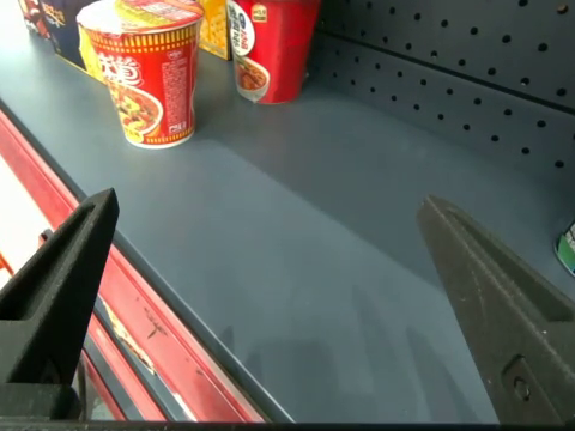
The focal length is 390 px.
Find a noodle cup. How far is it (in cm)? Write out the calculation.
Position in the image: (272, 24)
Edges: (232, 52), (308, 52)
Span in pixels = 308 - 232 = 76 px
Physical span: about 7.7 cm
Distance from the camera = focal length * physical span / span in pixels = 390 * 7.7 / 76 = 39.5 cm
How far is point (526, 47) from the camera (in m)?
0.306
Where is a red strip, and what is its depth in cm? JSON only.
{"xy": [194, 377], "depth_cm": 23.1}
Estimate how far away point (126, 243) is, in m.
0.279
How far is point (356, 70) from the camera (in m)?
0.416
